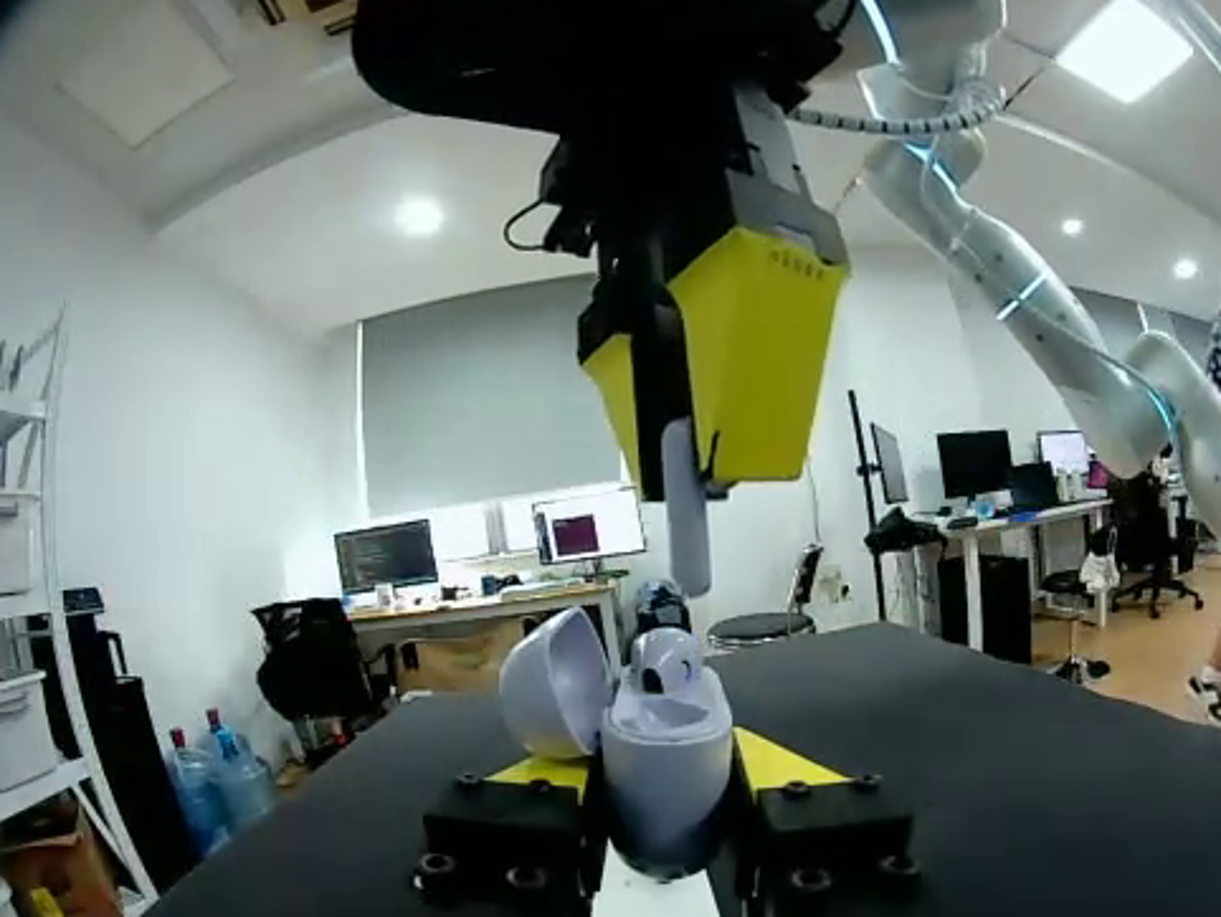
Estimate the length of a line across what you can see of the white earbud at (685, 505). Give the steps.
Real span: about 3.1 cm
Opposite edges: (678, 418), (694, 595)
Span in the image = sqrt((694 - 678)^2 + (595 - 418)^2) = 178 px
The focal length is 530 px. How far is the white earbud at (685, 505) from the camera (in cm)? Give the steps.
Distance = focal length * real span / span in the image = 530 * 3.1 / 178 = 9.2 cm
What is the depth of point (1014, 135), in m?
1.489
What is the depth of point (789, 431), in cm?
8.6
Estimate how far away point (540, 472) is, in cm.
283.0
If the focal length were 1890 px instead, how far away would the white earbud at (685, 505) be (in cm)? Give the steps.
Distance = focal length * real span / span in the image = 1890 * 3.1 / 178 = 32.9 cm
